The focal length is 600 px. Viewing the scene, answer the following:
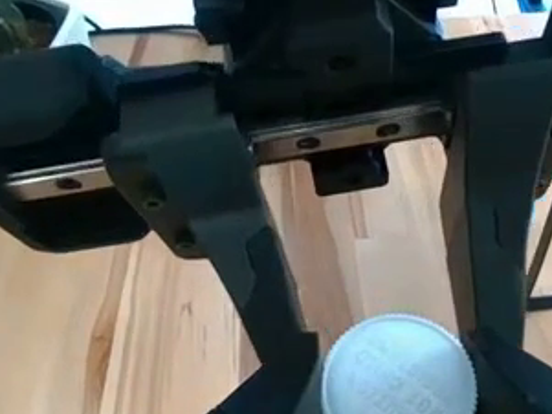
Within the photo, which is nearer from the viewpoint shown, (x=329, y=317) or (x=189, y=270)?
(x=329, y=317)

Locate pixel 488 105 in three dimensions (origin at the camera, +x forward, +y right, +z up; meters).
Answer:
(0.136, 0.050, 0.024)

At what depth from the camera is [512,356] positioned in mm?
88

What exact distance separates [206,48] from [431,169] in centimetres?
31.9

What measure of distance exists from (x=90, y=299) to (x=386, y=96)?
357mm

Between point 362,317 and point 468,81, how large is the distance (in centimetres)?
30.2

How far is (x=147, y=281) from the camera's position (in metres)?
0.46

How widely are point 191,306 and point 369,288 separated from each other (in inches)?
5.15

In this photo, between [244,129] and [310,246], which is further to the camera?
[310,246]

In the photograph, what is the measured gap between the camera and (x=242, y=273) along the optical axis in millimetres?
155

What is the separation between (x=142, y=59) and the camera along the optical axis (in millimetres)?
697

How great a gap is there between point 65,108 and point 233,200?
4.3 centimetres

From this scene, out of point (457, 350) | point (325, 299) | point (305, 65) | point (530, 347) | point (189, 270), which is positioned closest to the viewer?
point (457, 350)

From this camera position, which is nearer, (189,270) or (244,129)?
(244,129)

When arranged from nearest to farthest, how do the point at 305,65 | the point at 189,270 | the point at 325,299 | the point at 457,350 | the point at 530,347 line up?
the point at 457,350, the point at 305,65, the point at 530,347, the point at 325,299, the point at 189,270

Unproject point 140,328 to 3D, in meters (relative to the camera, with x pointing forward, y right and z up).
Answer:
(0.427, -0.095, -0.087)

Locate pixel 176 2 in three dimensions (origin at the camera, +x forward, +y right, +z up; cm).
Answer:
(79.1, -12.2, 25.7)

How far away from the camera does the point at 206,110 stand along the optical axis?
0.14 metres

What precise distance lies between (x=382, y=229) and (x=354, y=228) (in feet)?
0.07

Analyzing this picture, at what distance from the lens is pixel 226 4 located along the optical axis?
139 mm

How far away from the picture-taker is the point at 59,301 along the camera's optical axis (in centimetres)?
45.2

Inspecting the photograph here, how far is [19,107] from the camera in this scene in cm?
13.6

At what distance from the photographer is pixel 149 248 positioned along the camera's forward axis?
0.48 metres
